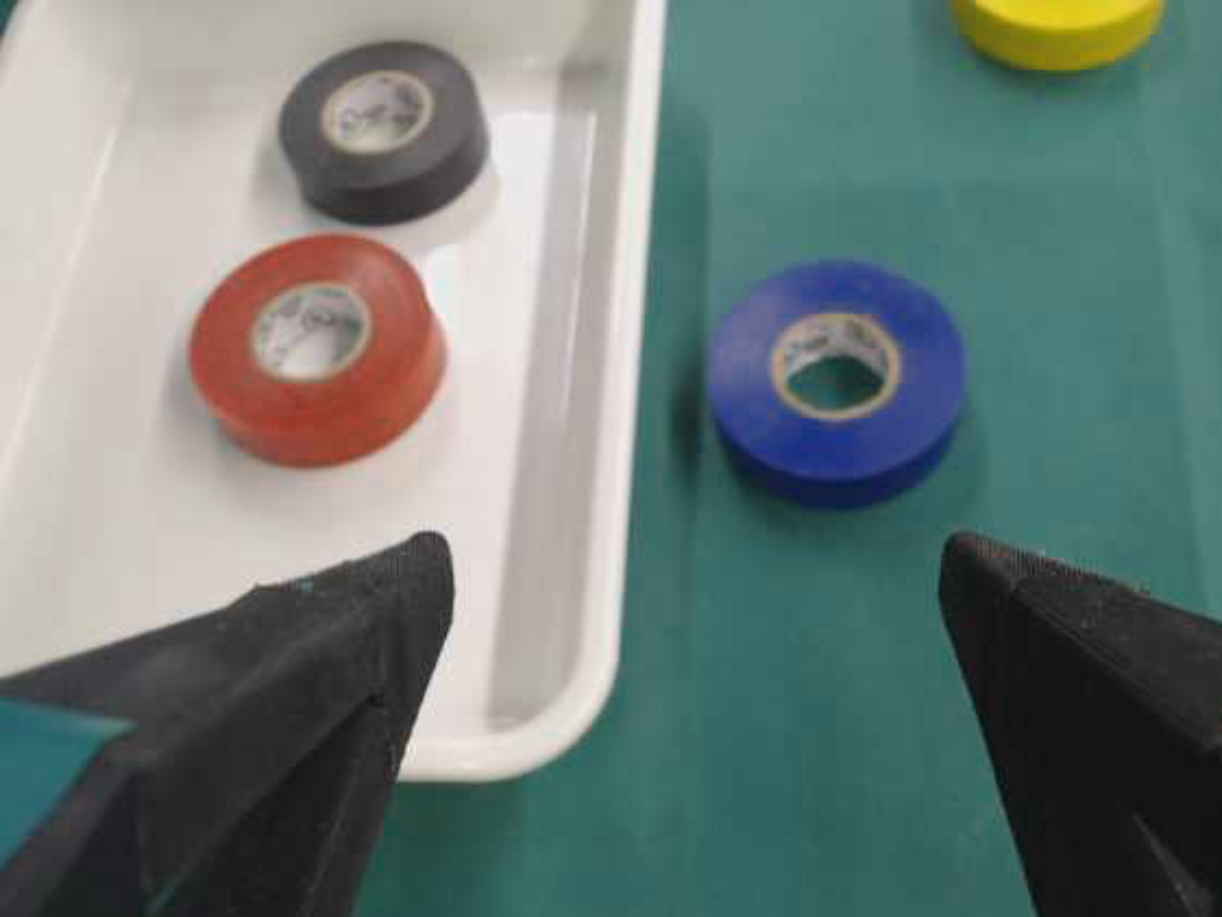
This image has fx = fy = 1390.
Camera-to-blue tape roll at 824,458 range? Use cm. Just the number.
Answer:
38.7
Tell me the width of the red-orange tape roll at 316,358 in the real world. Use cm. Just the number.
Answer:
7.1
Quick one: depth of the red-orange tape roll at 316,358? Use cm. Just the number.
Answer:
43.4
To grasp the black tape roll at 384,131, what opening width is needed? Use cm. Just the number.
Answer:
6.4
